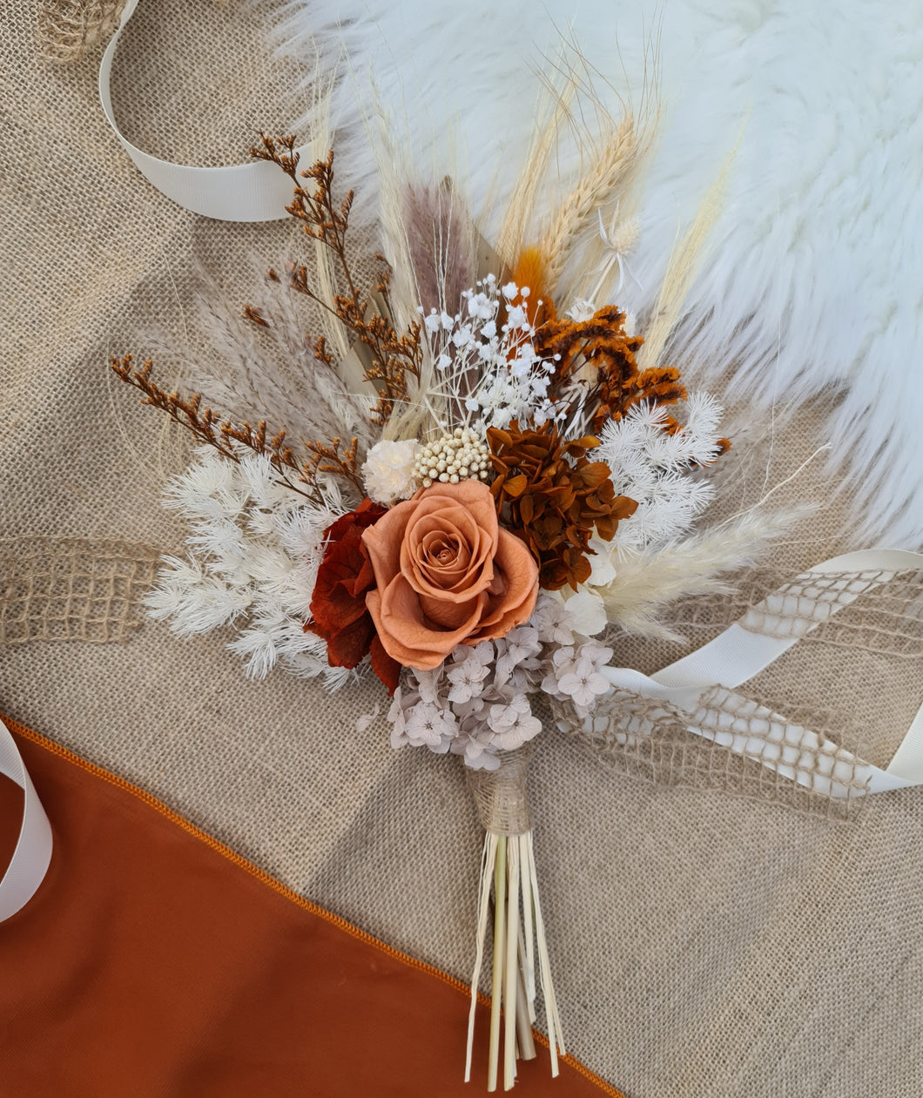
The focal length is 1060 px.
[request] Whats the length of the bundle of cut stems
Roughly is fine. Tell me briefly.
[reply] Roughly 10 cm.
[request] Whats the length of the beige pampas plume at pixel (683, 267)
Roughly is fine. Tell me briefly.
[reply] Roughly 9 cm.
[request] Whats the length of the orange dried statice sprig at pixel (348, 302)
Roughly is fine. Tell me briefly.
[reply] Roughly 10 cm.
[request] Whats the length of the twine wrapping
Roughly is fine. Tell me briefly.
[reply] Roughly 3 cm.
[request] The dried flower bouquet less wide than 12 cm? (yes/no)
[reply] no
[request] Could you estimate how far the twine wrapping is from the camera? Roughly is fine. Answer in a sentence.
[reply] I'd say 40 cm.
[request] width of the orange dried statice sprig at pixel (348, 302)? Roughly is fine. Answer in a sentence.
[reply] My estimate is 5 cm.
